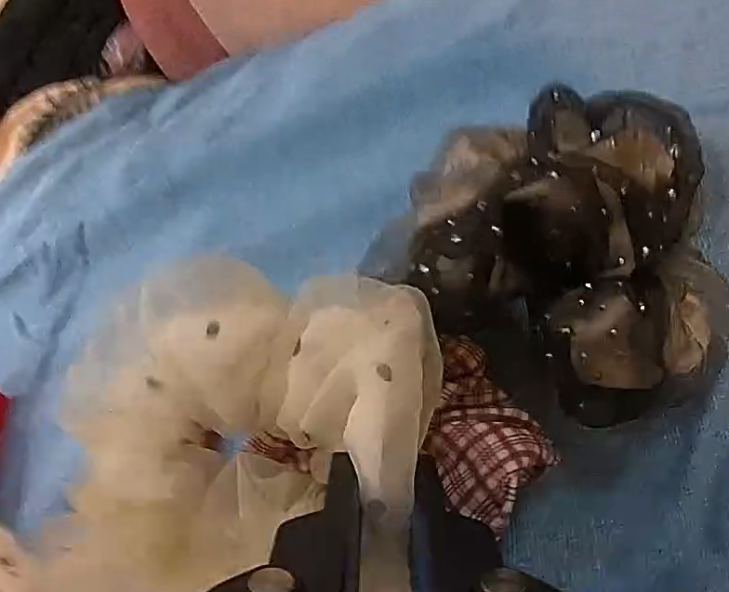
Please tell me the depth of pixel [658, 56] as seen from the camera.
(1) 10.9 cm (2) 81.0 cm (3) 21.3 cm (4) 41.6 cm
3
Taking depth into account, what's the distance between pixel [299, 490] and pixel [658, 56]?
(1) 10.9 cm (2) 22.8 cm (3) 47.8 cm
2
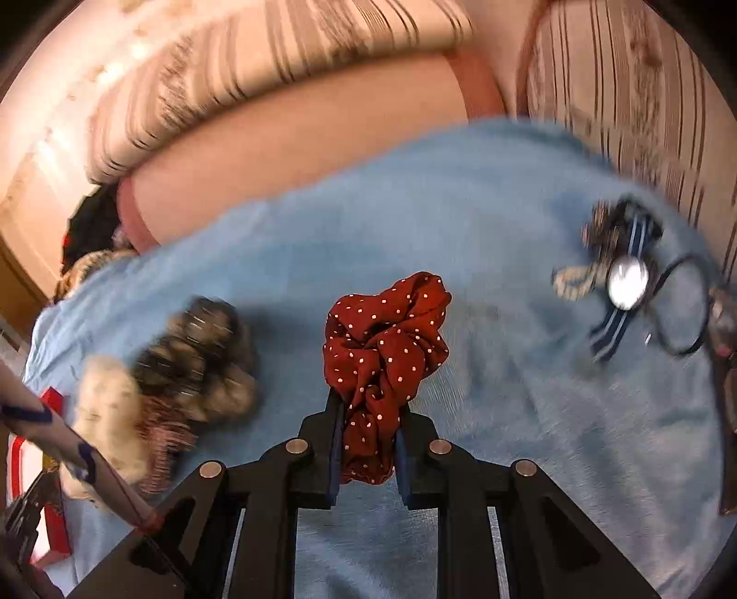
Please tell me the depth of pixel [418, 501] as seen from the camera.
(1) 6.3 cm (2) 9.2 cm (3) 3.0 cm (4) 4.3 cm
1
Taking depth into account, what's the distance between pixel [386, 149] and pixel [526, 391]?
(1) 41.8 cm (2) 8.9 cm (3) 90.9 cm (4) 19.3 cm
1
